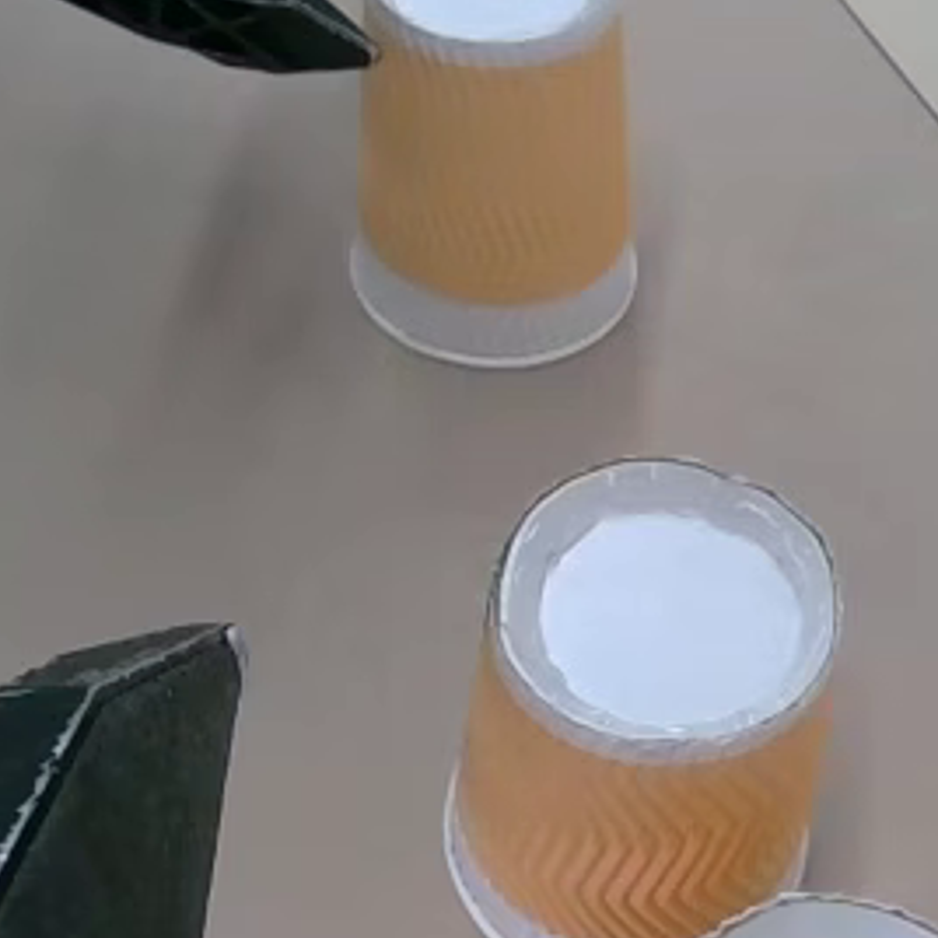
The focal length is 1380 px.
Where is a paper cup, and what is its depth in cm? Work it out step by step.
Location: (491, 257)
Edges: (362, 134), (624, 134)
Size in the image = 624 − 362 = 262 px
True size ≈ 5.9 cm
Depth = focal length × true size ÷ size in the image = 1380 × 5.9 ÷ 262 = 31.1 cm
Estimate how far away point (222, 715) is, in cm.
9.7
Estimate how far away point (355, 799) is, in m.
0.29
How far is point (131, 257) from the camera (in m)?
0.37
